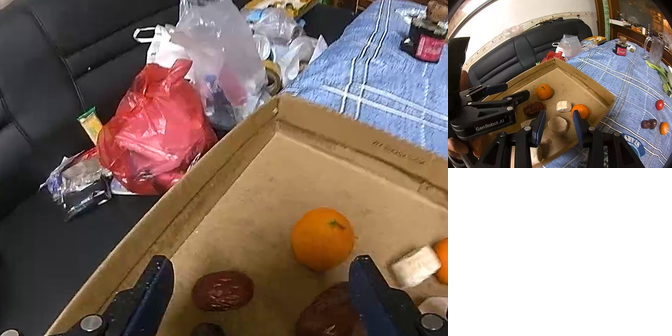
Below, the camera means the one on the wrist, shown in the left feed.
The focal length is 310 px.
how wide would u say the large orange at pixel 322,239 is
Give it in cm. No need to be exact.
Approximately 4 centimeters
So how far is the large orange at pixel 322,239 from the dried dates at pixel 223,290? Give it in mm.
Approximately 58 millimeters
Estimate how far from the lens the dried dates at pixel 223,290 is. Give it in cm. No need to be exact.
Approximately 15 centimeters
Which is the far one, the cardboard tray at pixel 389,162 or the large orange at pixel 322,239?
The cardboard tray
